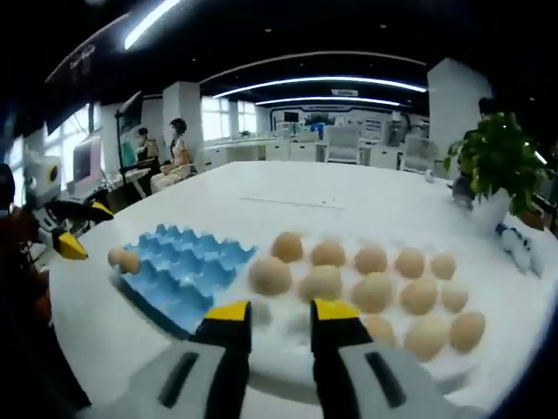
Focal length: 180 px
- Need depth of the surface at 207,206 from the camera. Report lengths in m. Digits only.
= 0.383
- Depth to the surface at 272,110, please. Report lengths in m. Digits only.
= 4.399
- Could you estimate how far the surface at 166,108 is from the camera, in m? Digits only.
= 2.688
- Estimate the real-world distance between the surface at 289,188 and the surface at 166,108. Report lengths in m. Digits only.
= 3.833
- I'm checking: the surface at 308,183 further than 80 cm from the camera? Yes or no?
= No.
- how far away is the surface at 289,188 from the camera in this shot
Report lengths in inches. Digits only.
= 18.7
